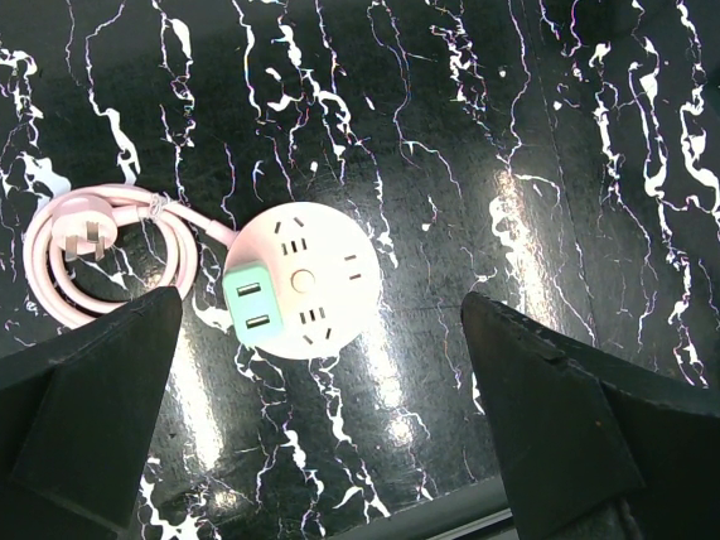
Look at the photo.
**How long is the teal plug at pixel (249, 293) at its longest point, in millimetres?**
41 millimetres.

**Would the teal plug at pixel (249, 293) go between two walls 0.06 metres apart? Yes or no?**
yes

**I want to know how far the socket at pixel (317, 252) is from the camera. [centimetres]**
31.2 centimetres, roughly.

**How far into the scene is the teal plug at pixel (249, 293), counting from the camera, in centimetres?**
Maybe 26.2 centimetres.

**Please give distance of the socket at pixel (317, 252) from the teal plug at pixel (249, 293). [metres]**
About 0.064 metres, straight-line.

